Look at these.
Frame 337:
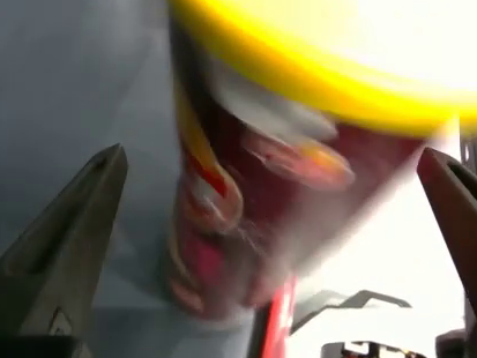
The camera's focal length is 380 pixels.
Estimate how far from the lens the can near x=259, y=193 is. 10.6 cm
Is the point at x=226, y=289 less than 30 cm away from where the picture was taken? yep
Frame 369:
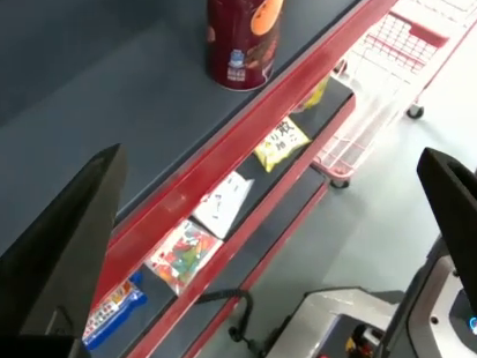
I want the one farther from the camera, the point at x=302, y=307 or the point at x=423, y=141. the point at x=423, y=141
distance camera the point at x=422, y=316 37.8 cm
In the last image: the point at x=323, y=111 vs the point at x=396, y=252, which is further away the point at x=396, y=252
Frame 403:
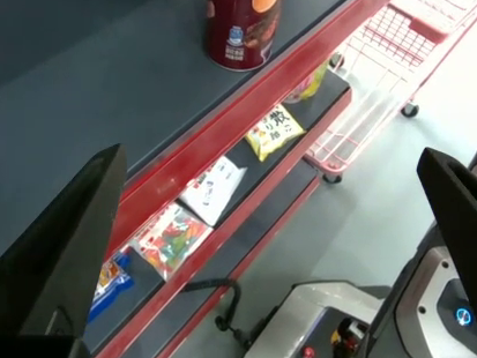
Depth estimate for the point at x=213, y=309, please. 113.0 cm
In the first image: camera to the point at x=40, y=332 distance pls 7.4 cm
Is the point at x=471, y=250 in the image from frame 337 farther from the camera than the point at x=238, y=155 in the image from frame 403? nope
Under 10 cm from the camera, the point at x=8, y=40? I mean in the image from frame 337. nope
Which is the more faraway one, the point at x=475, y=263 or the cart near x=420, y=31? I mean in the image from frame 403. the cart near x=420, y=31
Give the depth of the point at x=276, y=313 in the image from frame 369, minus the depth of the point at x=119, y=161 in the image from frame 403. 107.0 cm
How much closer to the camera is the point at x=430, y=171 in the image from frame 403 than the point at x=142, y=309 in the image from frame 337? 10.3 cm
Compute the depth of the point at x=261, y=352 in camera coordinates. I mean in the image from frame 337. 22.3 cm
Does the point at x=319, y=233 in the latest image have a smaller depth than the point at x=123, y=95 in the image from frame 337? nope
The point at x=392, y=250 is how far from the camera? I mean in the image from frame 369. 133.8 cm
